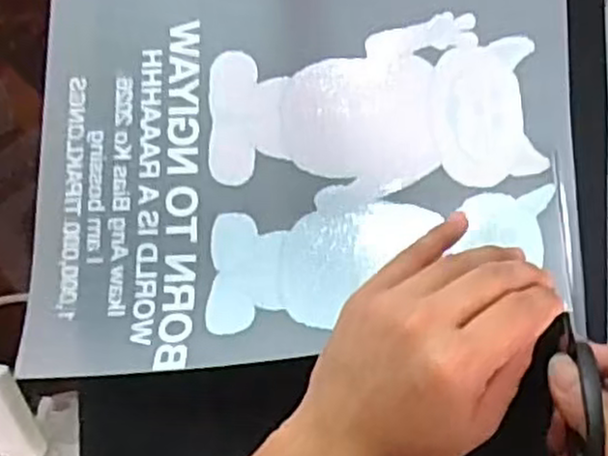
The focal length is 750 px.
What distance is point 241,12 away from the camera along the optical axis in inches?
18.14

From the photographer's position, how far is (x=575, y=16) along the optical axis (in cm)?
43.9

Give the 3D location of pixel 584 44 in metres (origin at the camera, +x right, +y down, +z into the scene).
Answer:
(0.165, -0.106, 0.433)

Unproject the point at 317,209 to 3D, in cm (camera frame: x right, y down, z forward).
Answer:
(1.0, -1.0, 43.0)

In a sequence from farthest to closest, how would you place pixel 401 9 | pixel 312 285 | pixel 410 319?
pixel 401 9 > pixel 312 285 > pixel 410 319

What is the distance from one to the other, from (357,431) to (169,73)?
0.826 ft

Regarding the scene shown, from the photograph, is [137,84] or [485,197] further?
[137,84]

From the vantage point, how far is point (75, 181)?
17.71 inches

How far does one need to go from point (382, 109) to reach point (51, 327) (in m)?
0.224

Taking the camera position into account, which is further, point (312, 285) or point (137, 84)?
point (137, 84)

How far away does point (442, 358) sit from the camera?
290mm

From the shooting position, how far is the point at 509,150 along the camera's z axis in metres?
0.422

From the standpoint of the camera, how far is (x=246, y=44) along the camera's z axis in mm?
456

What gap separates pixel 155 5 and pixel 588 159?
0.885ft

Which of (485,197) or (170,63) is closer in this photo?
(485,197)

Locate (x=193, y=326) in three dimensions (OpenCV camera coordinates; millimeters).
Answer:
(-58, 55, 411)

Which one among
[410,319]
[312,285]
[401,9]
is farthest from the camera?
[401,9]

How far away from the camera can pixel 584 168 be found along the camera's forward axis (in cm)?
41.2

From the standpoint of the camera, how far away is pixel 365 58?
44.8cm

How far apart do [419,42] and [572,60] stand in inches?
3.52

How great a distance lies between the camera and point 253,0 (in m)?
0.461

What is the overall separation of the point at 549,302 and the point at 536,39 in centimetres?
18.3

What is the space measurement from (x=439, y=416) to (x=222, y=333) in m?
0.147
